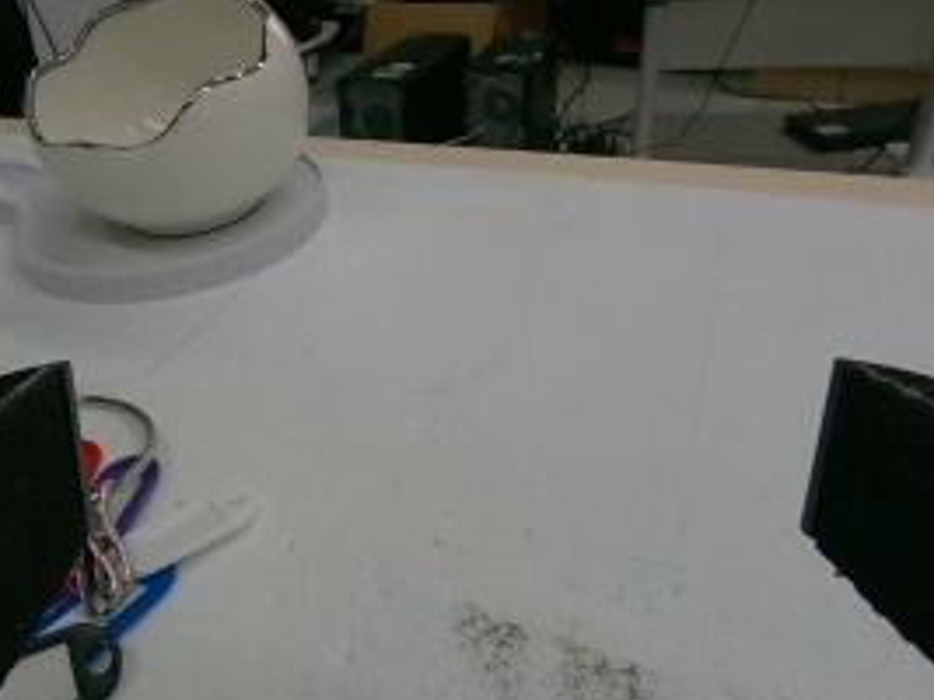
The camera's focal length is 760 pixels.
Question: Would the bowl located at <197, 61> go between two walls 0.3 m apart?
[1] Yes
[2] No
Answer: [1]

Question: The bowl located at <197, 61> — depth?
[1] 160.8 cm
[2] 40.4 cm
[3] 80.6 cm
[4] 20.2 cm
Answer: [2]

